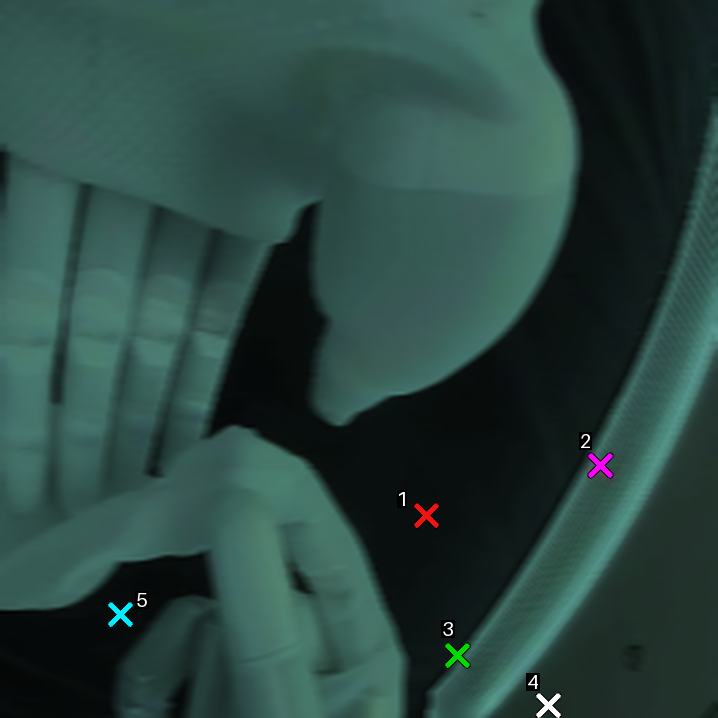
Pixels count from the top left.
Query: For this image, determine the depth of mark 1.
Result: 98.2 centimeters
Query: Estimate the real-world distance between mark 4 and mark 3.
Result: 40.7 centimeters
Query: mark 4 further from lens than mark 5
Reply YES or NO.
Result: YES
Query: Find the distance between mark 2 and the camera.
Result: 120.7 centimeters
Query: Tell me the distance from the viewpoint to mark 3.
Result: 131.1 centimeters
